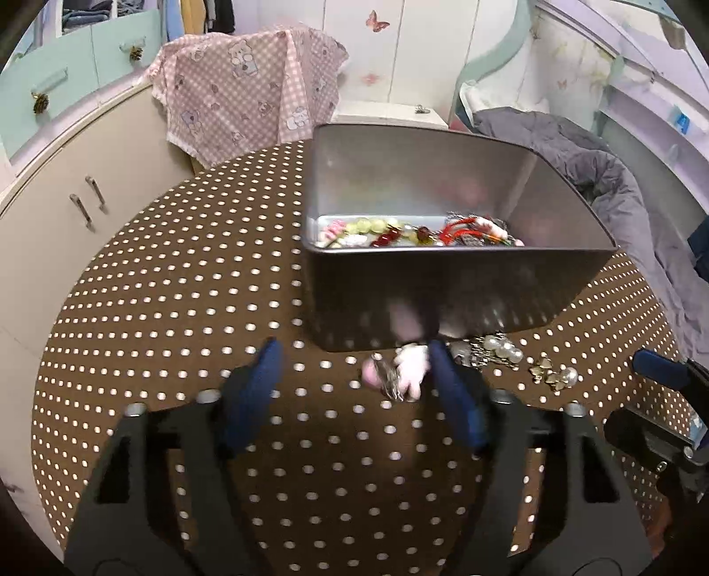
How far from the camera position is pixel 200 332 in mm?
121

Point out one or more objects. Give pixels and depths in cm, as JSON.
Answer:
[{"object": "metal box", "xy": [443, 297], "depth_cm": 9.2}]

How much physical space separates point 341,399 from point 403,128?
0.447 ft

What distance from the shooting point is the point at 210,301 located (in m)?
0.133

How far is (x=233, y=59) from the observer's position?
56.7 cm

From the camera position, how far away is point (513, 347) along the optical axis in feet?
0.391

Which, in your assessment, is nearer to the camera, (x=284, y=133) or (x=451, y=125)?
(x=284, y=133)

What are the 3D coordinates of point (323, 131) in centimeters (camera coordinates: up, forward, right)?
(7.3, 12.5, -1.7)

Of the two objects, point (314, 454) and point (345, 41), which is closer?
point (314, 454)

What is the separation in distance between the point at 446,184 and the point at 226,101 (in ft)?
2.772

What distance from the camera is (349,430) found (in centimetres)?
10.0

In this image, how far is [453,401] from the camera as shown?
0.082 meters

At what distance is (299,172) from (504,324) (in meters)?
0.187

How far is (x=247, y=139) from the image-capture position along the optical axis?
771 mm

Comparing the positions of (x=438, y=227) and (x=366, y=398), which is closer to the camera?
(x=366, y=398)

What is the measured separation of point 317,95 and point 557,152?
101.9 centimetres

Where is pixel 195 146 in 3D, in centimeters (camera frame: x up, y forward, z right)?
(45.4, 77.6, -57.2)

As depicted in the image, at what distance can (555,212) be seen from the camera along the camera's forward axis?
128mm
